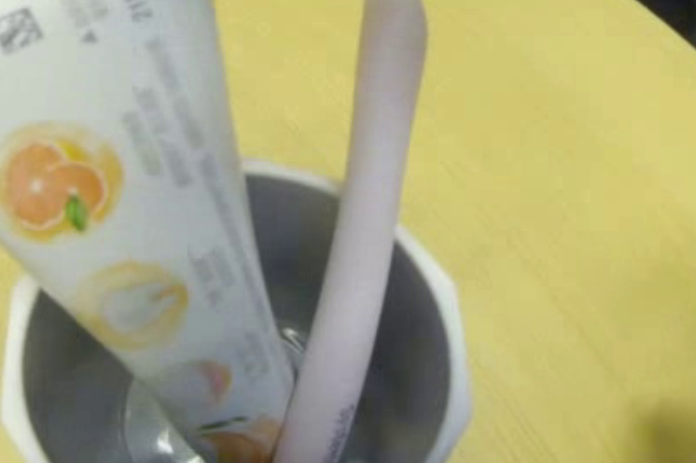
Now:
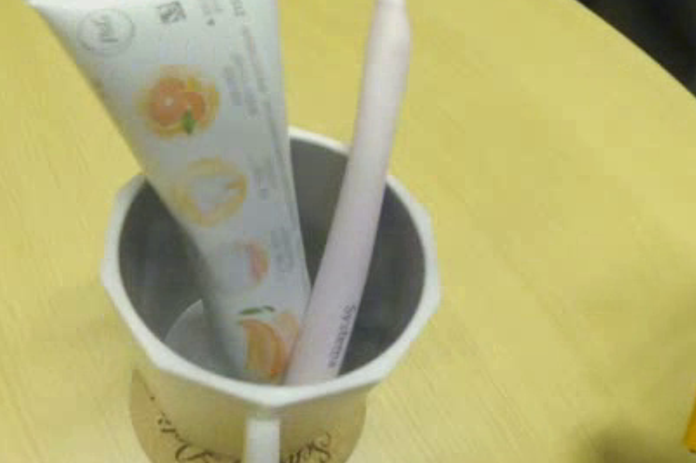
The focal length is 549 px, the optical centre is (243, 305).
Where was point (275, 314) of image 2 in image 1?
[248, 420]
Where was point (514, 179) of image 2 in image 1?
[525, 163]
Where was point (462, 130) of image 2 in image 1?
[462, 107]
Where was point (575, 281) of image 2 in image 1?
[599, 284]
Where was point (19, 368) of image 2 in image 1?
out of view
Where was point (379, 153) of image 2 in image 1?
[390, 212]
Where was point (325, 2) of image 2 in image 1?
out of view
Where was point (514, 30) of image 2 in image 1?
out of view
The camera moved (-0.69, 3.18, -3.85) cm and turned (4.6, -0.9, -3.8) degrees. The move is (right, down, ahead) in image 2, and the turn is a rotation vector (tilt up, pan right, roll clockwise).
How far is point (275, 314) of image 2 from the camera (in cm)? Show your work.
Match in image 1: (248, 420)
Lens distortion: too large to triangulate
Depth ≈ 14.2 cm
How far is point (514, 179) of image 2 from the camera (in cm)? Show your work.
Match in image 1: (525, 163)
Lens distortion: too large to triangulate
Depth ≈ 28.9 cm
